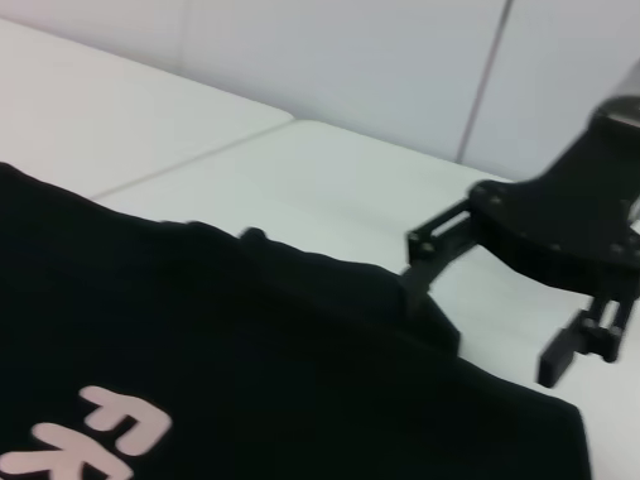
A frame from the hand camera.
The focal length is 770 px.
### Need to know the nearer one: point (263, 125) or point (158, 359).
The closer one is point (158, 359).

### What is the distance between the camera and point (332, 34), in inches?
Point (332, 34) sits about 36.4in away.

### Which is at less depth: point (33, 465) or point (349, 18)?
Looks like point (33, 465).

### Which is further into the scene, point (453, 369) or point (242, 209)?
Point (242, 209), I'd say.

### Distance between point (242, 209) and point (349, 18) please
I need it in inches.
Roughly 14.6in in a straight line.

